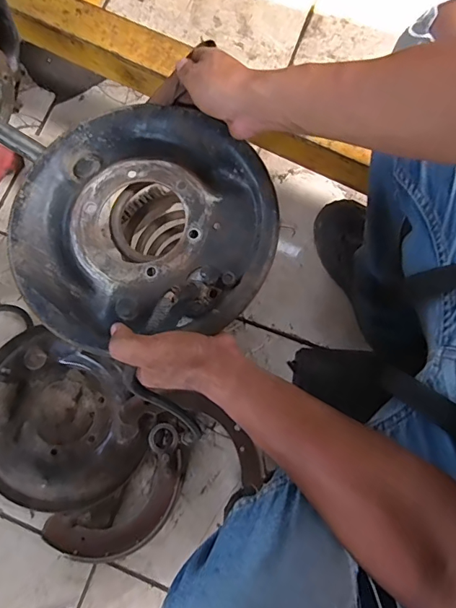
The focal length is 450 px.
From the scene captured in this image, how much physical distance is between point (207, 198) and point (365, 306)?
29.7 centimetres

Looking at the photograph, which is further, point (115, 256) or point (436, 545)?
point (115, 256)

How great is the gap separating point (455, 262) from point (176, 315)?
276 mm

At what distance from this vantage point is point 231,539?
0.345 m

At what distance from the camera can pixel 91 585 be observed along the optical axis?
66.6cm

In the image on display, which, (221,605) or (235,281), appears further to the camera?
(235,281)

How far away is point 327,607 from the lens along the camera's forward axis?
12.23 inches

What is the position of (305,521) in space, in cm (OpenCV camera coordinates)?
(5.6, 16.0, 35.2)

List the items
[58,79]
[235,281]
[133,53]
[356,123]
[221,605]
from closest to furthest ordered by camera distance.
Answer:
[221,605] → [356,123] → [235,281] → [133,53] → [58,79]

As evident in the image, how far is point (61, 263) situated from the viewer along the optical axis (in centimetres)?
46.5

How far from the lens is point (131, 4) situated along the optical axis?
0.867m

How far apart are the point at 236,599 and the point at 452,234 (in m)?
0.361

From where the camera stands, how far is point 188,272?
0.439 m

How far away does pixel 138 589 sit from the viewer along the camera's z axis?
670 millimetres

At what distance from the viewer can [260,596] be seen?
30.4cm

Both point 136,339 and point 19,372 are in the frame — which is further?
point 19,372

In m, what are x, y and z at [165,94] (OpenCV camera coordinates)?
(-0.069, -0.230, 0.470)

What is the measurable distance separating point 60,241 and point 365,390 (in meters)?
0.385

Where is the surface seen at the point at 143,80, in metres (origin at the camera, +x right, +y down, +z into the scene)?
(-0.135, -0.357, 0.680)

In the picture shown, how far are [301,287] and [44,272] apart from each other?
44.3 centimetres

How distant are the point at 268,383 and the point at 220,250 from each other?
0.140m

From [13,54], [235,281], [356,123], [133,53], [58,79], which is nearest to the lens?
[356,123]

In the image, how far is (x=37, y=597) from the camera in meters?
0.669
